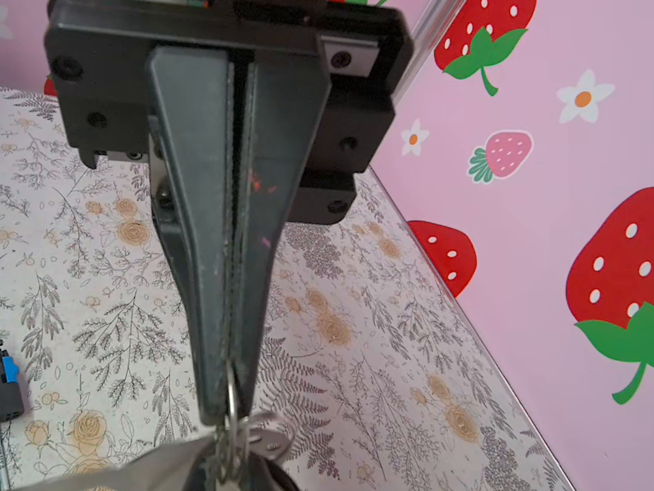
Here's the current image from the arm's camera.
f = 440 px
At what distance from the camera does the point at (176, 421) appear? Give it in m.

Approximately 0.375 meters.

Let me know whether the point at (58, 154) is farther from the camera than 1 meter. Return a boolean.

False

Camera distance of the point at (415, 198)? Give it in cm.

About 84.1 centimeters.

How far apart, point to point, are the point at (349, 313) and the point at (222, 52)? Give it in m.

My estimate is 0.501 meters.

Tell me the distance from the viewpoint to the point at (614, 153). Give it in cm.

It's roughly 61.4 centimeters from the lens.

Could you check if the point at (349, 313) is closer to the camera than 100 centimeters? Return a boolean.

True

